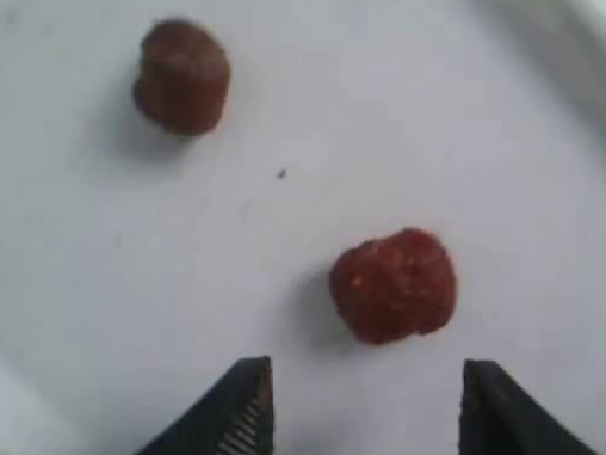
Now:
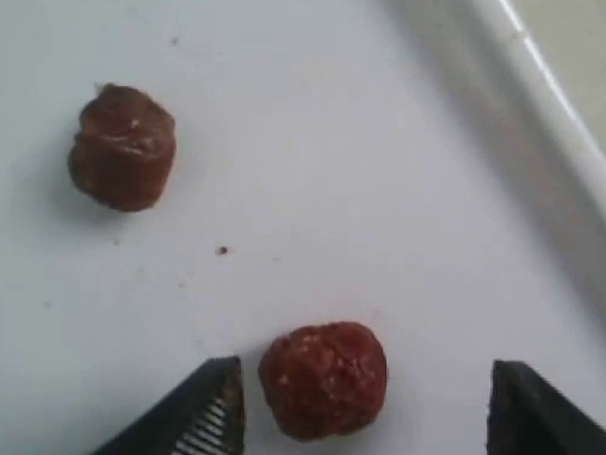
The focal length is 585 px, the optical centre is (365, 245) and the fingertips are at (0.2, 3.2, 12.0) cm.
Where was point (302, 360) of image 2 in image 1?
[373, 263]
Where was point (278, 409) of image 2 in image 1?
[350, 317]
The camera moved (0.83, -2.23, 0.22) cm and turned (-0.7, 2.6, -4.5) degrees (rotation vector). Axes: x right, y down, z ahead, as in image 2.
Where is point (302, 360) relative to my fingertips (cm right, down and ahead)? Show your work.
Match in image 1: (373, 263)
Lens distortion: small
Without the rotation = (373, 263) rotated by (0.7, -2.6, 4.5) degrees = (345, 255)
Disparity in y = 255 − 360 = -105 px
Pixels from centre = 255 − 245 = 10 px
Depth = (focal length × move down − pixels from centre × move ahead) ÷ disparity = (585 × (-2.23) − 10 × 0.22) ÷ (-105) = (-1304.55 − 2.2) ÷ (-105) = -1306.75 ÷ (-105) = 12.4 cm
Right of the camera = (x − centre x) × depth ÷ focal length = (302 − 365) × 12.4 ÷ 585 = -1.3 cm
Down from the camera = (y − centre y) × depth ÷ focal length = (360 − 245) × 12.4 ÷ 585 = 2.4 cm
Offset = (right, down, depth) − fingertips = (-1.3, 2.4, 12.4) − (0.2, 3.2, 12.0) = (-1.5, -0.8, 0.4) cm
Between the fingers? maybe
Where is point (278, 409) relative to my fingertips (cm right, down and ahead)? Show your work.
Match in image 1: (350, 317)
Lens distortion: small
Without the rotation = (350, 317) rotated by (0.7, -2.6, 4.5) degrees = (318, 307)
Disparity in y = 307 − 409 = -102 px
Pixels from centre = 307 − 245 = 62 px
Depth = (focal length × move down − pixels from centre × move ahead) ÷ disparity = (585 × (-2.23) − 62 × 0.22) ÷ (-102) = (-1304.55 − 13.64) ÷ (-102) = -1318.19 ÷ (-102) = 12.9 cm
Right of the camera = (x − centre x) × depth ÷ focal length = (278 − 365) × 12.9 ÷ 585 = -1.9 cm
Down from the camera = (y − centre y) × depth ÷ focal length = (409 − 245) × 12.9 ÷ 585 = 3.6 cm
Offset = (right, down, depth) − fingertips = (-1.9, 3.6, 12.9) − (0.2, 3.2, 12.0) = (-2.1, 0.4, 0.9) cm
Between the fingers? maybe
